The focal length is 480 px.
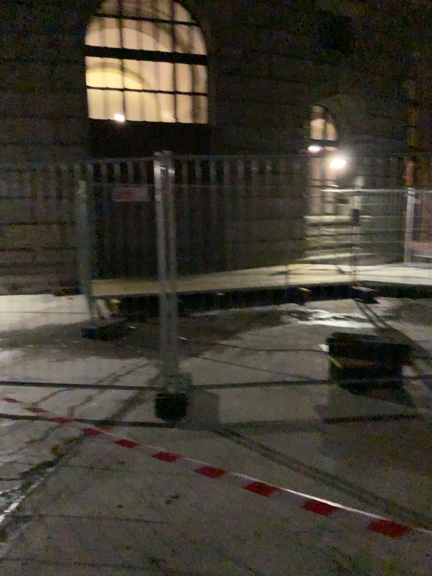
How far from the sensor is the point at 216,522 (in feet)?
7.46

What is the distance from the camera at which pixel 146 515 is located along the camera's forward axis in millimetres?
2354

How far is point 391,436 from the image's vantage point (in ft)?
10.2

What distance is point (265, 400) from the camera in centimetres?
377

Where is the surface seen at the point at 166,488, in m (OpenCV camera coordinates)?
(-0.26, 1.11, 2.58)

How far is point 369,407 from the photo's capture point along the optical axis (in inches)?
141

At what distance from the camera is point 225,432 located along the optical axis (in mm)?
3270

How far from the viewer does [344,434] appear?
3170 millimetres

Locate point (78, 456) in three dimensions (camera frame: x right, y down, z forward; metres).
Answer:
(-0.84, 1.08, 2.96)

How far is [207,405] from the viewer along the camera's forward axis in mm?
3758

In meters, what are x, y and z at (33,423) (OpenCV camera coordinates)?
(-1.31, 1.02, 3.47)

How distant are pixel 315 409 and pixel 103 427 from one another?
1.55 metres

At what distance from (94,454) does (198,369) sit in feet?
5.49

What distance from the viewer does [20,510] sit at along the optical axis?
2414 millimetres
